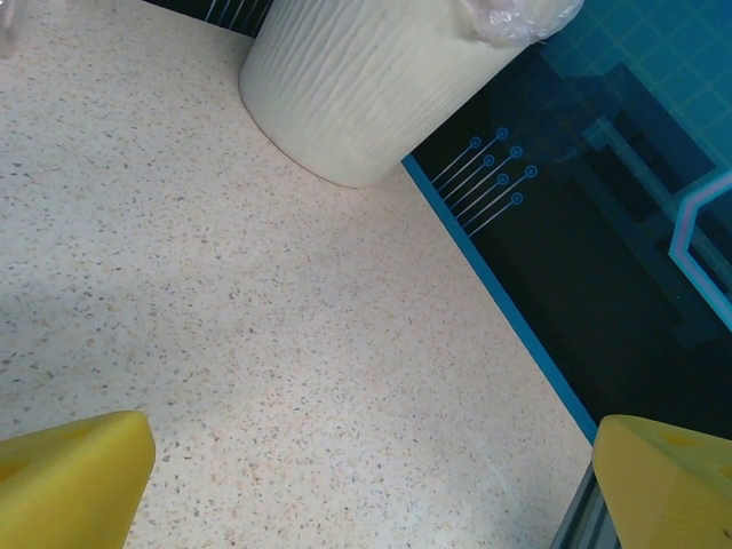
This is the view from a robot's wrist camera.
**Question:** In your own frame, how far and which ways do you need to move to touch the bin seen at [355, 80], in centimeters?
**Answer:** left by 1.9, up by 4.4 and forward by 39.7

